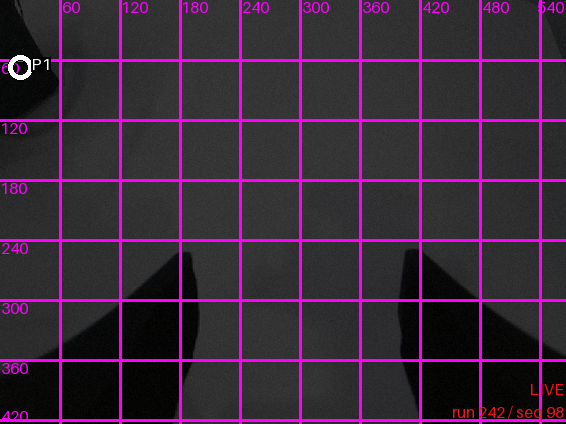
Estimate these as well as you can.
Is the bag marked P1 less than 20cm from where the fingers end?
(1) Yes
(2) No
(2)
